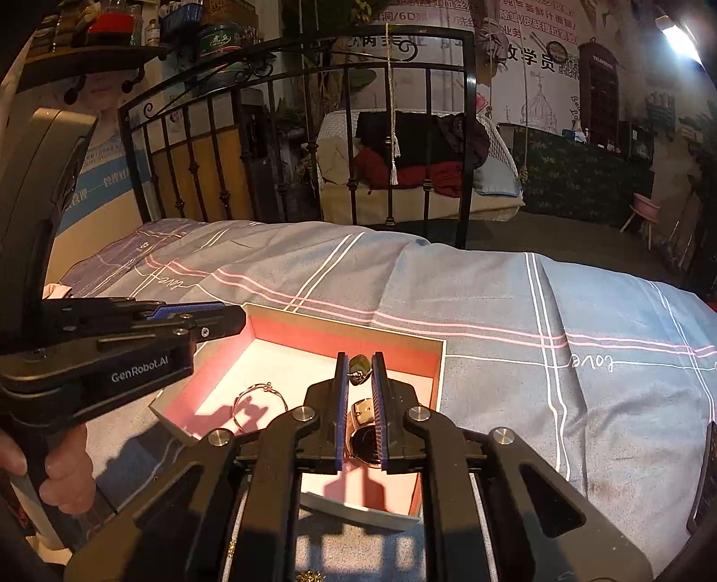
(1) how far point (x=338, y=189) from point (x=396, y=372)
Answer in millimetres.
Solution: 1237 millimetres
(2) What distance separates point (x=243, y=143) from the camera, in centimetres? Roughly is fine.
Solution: 75 centimetres
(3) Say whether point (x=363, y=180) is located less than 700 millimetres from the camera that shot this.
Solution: No
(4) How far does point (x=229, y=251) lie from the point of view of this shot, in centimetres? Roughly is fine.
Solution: 46 centimetres
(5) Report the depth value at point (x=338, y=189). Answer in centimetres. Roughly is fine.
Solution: 133 centimetres
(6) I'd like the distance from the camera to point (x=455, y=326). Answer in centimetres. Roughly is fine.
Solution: 30 centimetres
